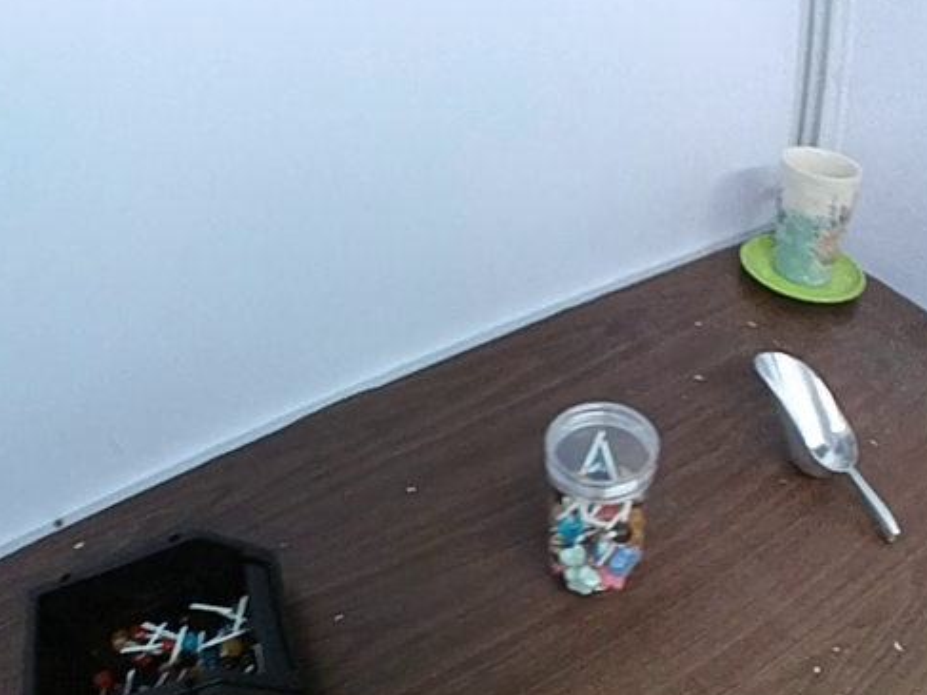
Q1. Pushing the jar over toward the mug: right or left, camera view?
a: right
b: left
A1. a

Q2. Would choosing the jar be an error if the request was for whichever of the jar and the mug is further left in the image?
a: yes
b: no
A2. b

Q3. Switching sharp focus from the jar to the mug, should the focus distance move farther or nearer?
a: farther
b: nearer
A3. a

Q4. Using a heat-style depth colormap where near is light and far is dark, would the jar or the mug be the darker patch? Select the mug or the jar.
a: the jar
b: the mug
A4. b

